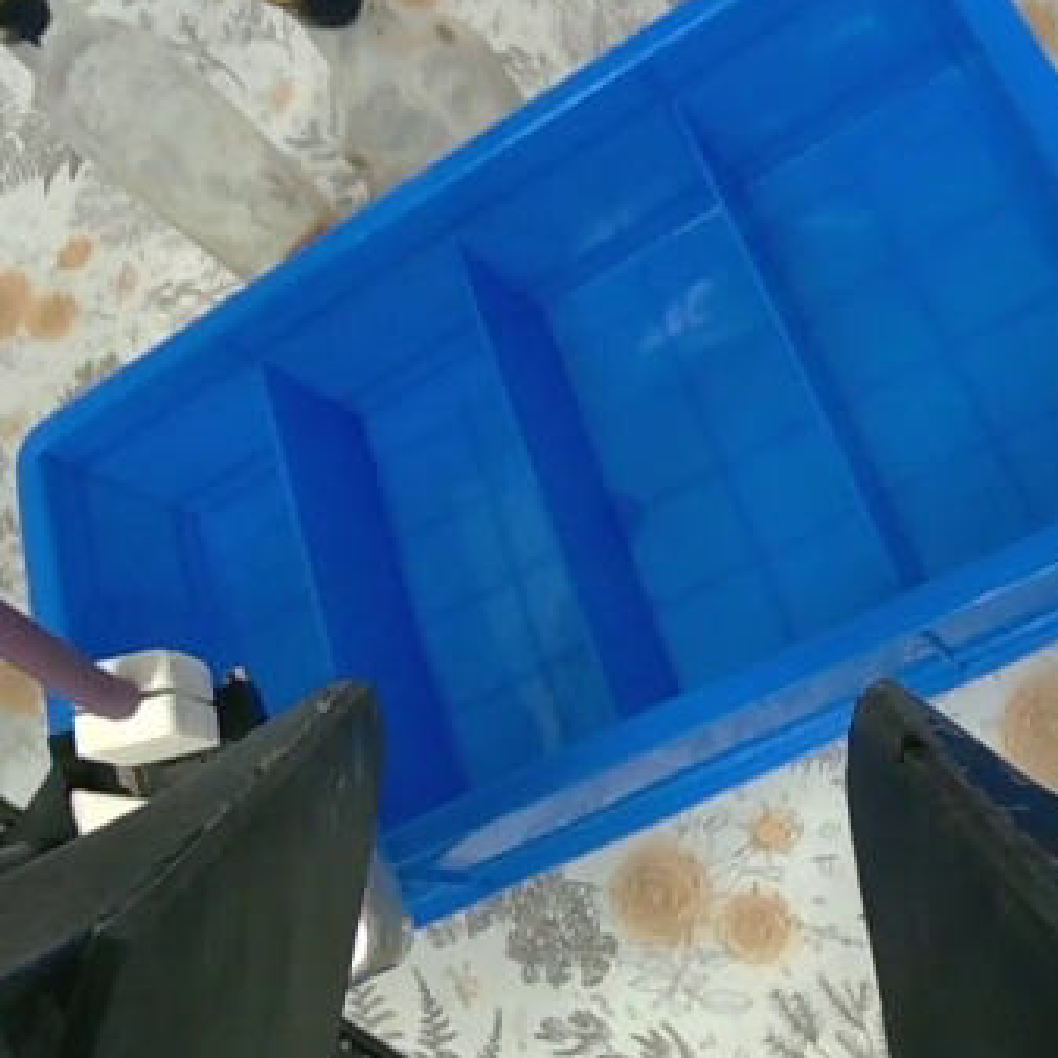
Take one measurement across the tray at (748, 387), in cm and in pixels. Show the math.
Real size ≈ 21.1 cm
Opposite edges: (434, 164), (807, 752)
Apparent size = √((807 - 434)² + (752 - 164)²) = 696 px
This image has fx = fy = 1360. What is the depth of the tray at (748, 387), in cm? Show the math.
Depth = focal length × real size / apparent size = 1360 × 21.1 / 696 = 41.2 cm
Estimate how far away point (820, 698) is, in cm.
37.3
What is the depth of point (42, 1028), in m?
0.065
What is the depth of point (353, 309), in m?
0.453
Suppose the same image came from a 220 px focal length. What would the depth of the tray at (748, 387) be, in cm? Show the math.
Depth = focal length × real size / apparent size = 220 × 21.1 / 696 = 6.7 cm
